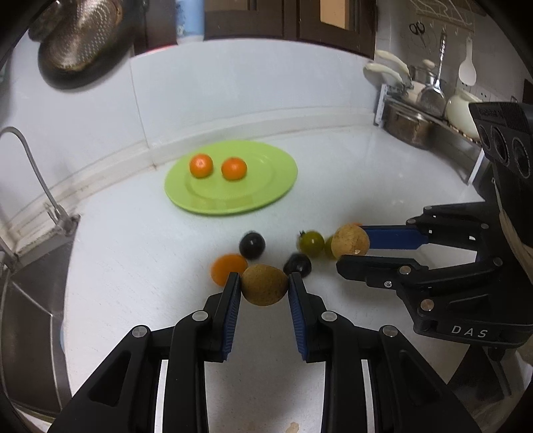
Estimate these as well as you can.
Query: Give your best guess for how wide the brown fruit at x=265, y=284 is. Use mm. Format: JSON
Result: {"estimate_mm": 26}
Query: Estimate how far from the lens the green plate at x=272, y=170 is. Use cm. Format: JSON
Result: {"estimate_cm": 33.1}
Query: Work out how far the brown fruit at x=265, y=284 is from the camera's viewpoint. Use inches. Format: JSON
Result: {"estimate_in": 4.2}
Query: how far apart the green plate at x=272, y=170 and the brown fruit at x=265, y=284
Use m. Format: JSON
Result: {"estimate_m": 0.255}
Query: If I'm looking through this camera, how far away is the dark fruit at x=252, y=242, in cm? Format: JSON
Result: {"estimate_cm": 20.8}
